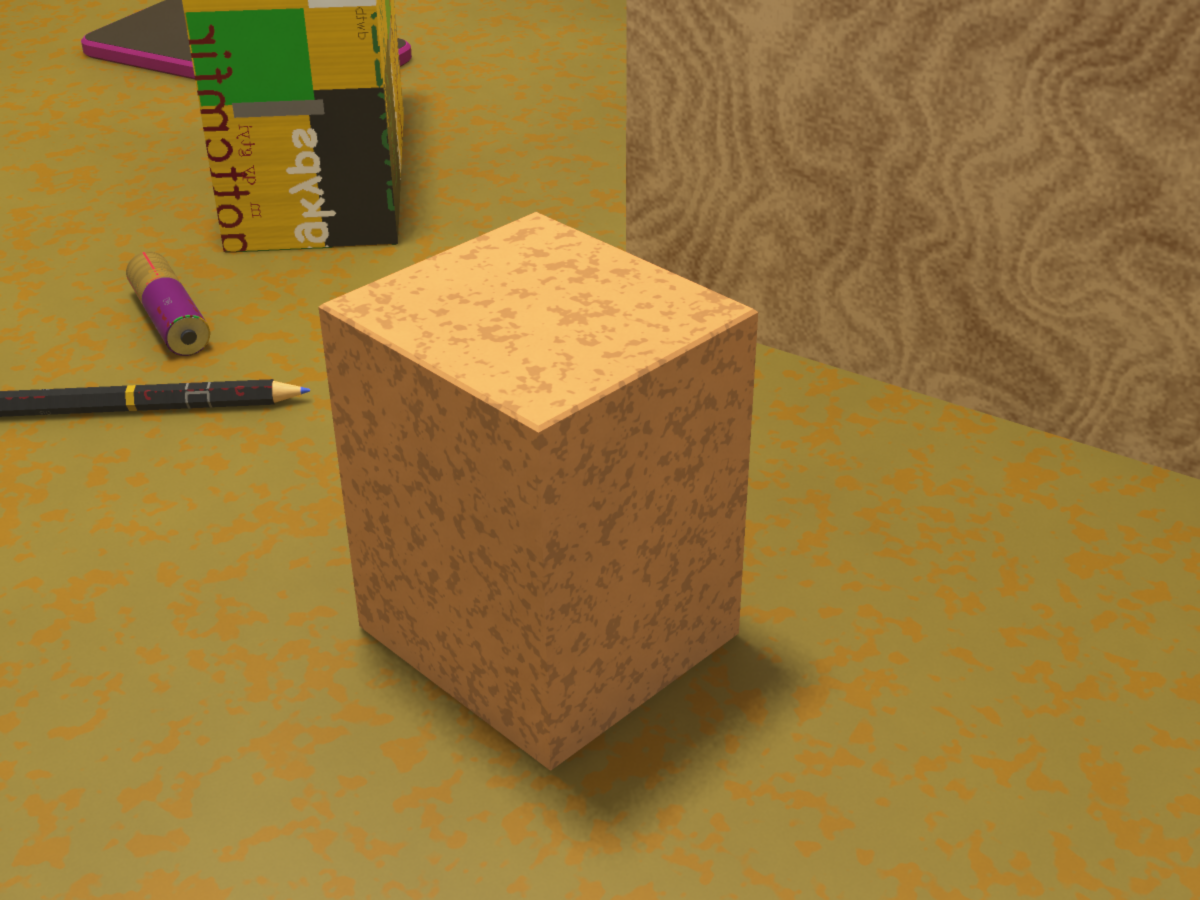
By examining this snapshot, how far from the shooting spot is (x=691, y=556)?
0.336 metres

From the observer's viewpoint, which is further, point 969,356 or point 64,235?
point 64,235

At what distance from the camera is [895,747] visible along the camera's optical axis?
1.103 ft

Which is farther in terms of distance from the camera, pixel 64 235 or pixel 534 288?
pixel 64 235

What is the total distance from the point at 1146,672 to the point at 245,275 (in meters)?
0.321

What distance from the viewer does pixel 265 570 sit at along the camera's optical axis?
38.9cm

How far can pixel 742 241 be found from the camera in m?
0.466

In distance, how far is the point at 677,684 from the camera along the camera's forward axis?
353mm

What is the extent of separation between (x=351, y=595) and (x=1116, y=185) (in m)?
0.223

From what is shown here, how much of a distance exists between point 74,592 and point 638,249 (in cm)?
20.7

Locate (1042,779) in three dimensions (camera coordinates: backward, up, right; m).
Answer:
(-0.328, -0.072, 0.096)

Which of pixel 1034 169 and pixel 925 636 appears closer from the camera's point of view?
pixel 925 636

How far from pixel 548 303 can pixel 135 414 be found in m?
0.184

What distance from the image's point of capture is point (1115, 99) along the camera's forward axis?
0.381m

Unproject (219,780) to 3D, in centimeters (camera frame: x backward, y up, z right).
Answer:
(-33.0, -7.2, -8.3)

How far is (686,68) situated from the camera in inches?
17.58

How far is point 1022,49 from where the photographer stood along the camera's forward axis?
388mm

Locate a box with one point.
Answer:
(543, 474)
